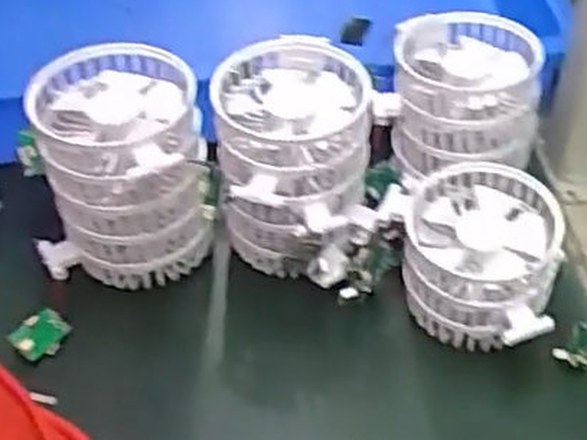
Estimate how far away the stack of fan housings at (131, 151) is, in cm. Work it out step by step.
Opposite edges: (118, 42), (118, 289)
Physical span ≈ 15.1 cm
Span in pixels = 289 - 42 = 247 px
Focal length ≈ 890 px
Depth = focal length × physical span / span in pixels = 890 × 15.1 / 247 = 54.4 cm
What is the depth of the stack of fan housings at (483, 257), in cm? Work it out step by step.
Opposite edges: (483, 162), (483, 352)
Physical span ≈ 11.7 cm
Span in pixels = 352 - 162 = 190 px
Depth = focal length × physical span / span in pixels = 890 × 11.7 / 190 = 54.8 cm
